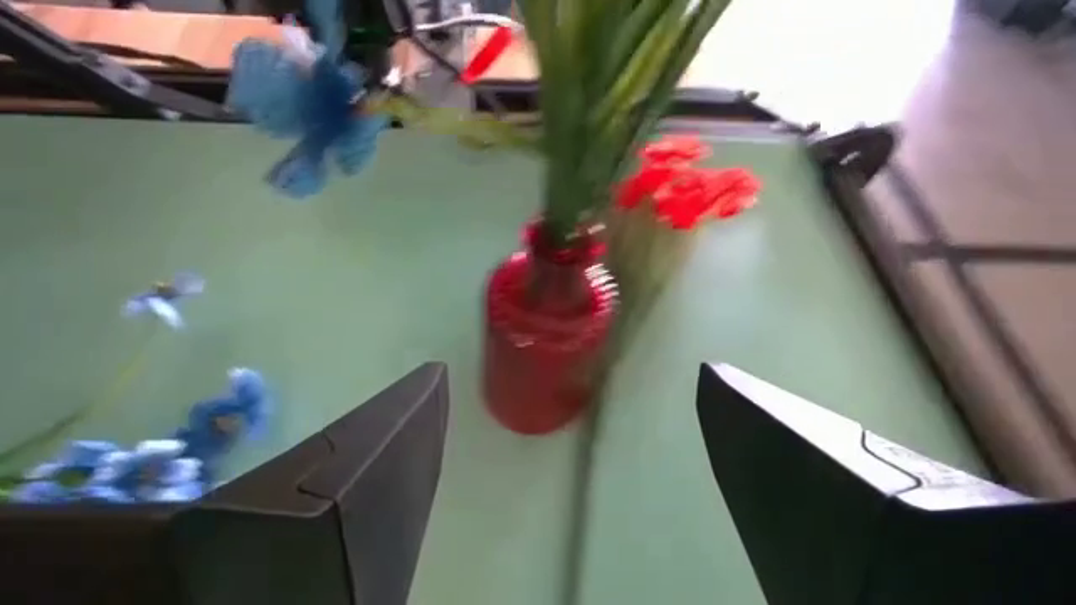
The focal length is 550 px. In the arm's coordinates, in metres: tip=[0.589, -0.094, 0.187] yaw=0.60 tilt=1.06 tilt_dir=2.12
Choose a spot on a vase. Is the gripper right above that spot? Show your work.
Vase: pixel (547, 345)
Going straight down, the gripper lands at: (524, 590)
Error right in the image: about 0.002 m
Error up in the image: about 0.072 m
Image right, in the arm's axes = (cos(yaw), sin(yaw)) = (cos(0.60), sin(0.60)) = (0.825, 0.565)
Image up, in the arm's axes = (-sin(yaw), cos(yaw)) = (-0.565, 0.825)
Move = error right * image right + error up * image up = 0.002 * (0.825, 0.565) + 0.072 * (-0.565, 0.825) = (-0.039, 0.061) m
Target = tip + move = (0.589, -0.094) + (-0.039, 0.061) = (0.550, -0.033) m
Length of the move = sqrt((-0.039)^2 + 0.061^2) = 0.072 m
Lined up (within 0.02 m)? 0.072 >= 0.02, so no
